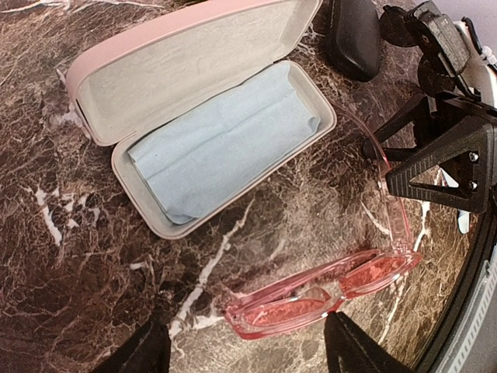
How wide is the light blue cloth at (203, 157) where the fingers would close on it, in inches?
Just about 2.4 in.

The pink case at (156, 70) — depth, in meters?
That's 0.132 m.

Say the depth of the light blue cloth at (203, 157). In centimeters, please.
Its depth is about 17.1 cm.

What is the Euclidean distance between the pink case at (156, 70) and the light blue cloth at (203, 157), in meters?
Looks like 0.063 m.

